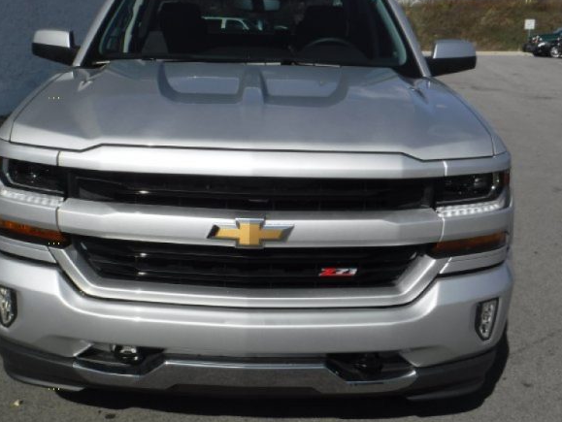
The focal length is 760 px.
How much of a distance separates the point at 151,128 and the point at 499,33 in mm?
60197

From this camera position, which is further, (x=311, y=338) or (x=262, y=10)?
(x=262, y=10)

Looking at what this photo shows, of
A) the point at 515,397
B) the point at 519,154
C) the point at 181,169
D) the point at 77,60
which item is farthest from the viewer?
the point at 519,154

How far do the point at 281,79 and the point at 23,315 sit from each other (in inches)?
59.2

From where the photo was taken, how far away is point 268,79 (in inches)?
130

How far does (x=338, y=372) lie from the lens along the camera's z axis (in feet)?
8.41

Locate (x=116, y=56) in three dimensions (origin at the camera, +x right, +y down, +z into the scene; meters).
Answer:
(-0.85, -0.80, 3.87)

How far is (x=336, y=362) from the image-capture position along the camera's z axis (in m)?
2.56

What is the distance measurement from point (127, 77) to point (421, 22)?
6317cm

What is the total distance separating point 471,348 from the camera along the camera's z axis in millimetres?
2715

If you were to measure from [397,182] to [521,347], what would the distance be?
162 centimetres

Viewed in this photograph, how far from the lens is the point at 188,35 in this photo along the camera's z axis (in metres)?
4.12

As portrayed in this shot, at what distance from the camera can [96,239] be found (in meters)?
2.52

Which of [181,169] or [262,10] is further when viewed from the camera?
[262,10]

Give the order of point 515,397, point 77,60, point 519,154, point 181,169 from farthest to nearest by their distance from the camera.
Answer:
point 519,154 → point 77,60 → point 515,397 → point 181,169

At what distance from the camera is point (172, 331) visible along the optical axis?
244 cm

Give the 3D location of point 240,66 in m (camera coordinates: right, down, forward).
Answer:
(-0.20, -0.69, 3.62)

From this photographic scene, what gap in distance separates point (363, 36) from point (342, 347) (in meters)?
2.36

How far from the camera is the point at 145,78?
3213 millimetres

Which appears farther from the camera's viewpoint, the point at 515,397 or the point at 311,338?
the point at 515,397

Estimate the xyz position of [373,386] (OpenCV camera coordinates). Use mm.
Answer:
(312, 596, 2607)

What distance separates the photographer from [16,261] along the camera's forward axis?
2579 millimetres

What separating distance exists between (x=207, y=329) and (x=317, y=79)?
141 cm
